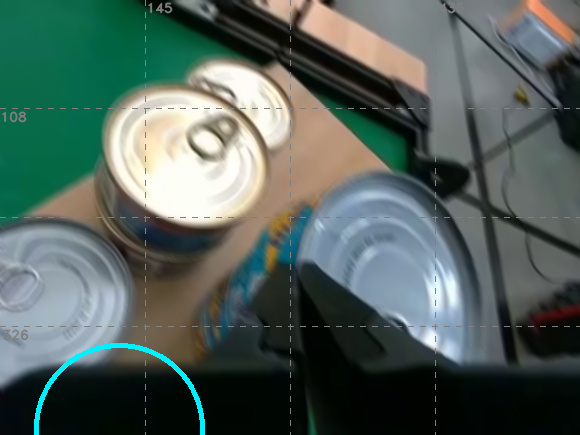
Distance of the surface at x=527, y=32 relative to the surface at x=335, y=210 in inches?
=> 166.6 inches.
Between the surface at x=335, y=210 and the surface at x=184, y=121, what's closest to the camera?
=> The surface at x=335, y=210.
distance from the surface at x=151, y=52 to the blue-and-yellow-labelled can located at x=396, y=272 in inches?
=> 14.3 inches.
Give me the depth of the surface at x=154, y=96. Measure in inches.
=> 8.0 inches.
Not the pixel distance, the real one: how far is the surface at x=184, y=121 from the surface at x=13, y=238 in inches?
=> 4.1 inches.
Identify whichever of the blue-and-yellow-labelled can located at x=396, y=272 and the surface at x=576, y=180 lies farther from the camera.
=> The surface at x=576, y=180.
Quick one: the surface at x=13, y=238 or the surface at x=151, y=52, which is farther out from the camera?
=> The surface at x=151, y=52.
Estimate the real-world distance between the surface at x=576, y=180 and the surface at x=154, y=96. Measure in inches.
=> 132.7 inches.
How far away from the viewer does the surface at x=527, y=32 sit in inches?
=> 138.2 inches.
